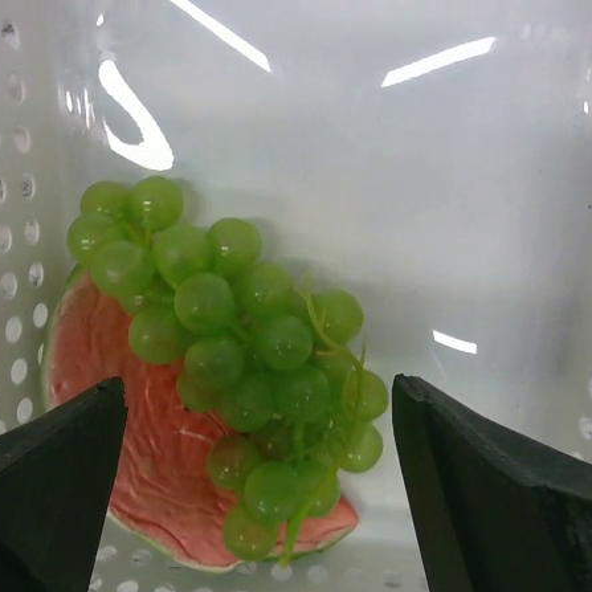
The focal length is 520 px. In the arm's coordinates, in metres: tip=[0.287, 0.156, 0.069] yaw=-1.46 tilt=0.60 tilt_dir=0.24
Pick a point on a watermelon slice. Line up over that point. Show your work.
Watermelon slice: at (166, 499)
Going straight down, the gripper lands at: (267, 368)
Error right in the image ≈ -0.039 m
Error up in the image ≈ -0.052 m
Image right, in the arm's axes = (cos(yaw), sin(yaw)) = (cos(-1.46), sin(-1.46)) = (0.111, -0.994)
Image up, in the arm's axes = (-sin(yaw), cos(yaw)) = (0.994, 0.111)
Move = error right · image right + error up · image up = -0.039 · (0.111, -0.994) + (-0.052) · (0.994, 0.111) = (-0.056, 0.033) m
Target = tip + move = (0.287, 0.156) + (-0.056, 0.033) = (0.231, 0.189) m
Distance to move = √((-0.056)² + 0.033²) = 0.065 m
Already lined up (within 0.02 m)? 0.065 ≥ 0.02, so no
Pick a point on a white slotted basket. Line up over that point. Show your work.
White slotted basket: at (478, 164)
Going straight down, the gripper lands at: (267, 368)
Error right in the image ≈ 0.069 m
Error up in the image ≈ 0.062 m
Image right, in the arm's axes = (cos(yaw), sin(yaw)) = (cos(-1.46), sin(-1.46)) = (0.111, -0.994)
Image up, in the arm's axes = (-sin(yaw), cos(yaw)) = (0.994, 0.111)
Move = error right · image right + error up · image up = 0.069 · (0.111, -0.994) + 0.062 · (0.994, 0.111) = (0.069, -0.062) m
Target = tip + move = (0.287, 0.156) + (0.069, -0.062) = (0.356, 0.094) m
Distance to move = √(0.069² + (-0.062)²) = 0.093 m
Already lined up (within 0.02 m)? 0.093 ≥ 0.02, so no
